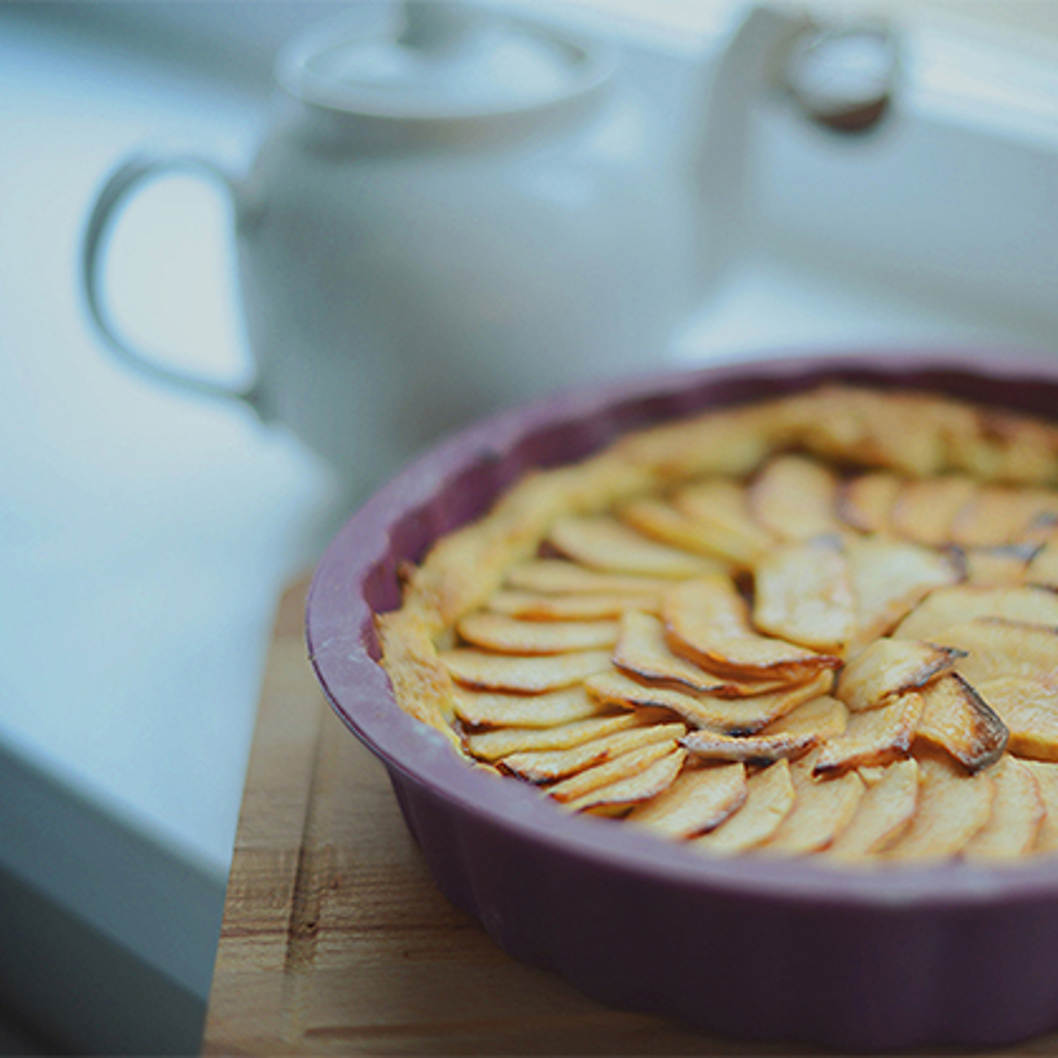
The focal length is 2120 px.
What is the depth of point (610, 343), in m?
0.64
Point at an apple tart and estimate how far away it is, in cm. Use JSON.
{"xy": [885, 631], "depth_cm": 56.5}
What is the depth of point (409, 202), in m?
0.61
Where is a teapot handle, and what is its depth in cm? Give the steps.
Pixel: (96, 260)
Endpoints: (127, 159), (177, 386)
Size in pixels = sqrt((177 - 127)^2 + (386 - 159)^2) = 232 px
Real size: about 6.7 cm
Depth = focal length * real size / size in pixels = 2120 * 6.7 / 232 = 61.2 cm
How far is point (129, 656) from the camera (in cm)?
63.9
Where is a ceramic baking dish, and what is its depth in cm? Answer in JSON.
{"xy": [893, 915], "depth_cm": 43.9}
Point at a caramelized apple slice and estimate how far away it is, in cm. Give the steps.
Pixel: (706, 704)
Endpoints: (588, 691), (824, 691)
Size in pixels = 824 - 588 = 236 px
Real size: about 6.0 cm
Depth = focal length * real size / size in pixels = 2120 * 6.0 / 236 = 53.9 cm
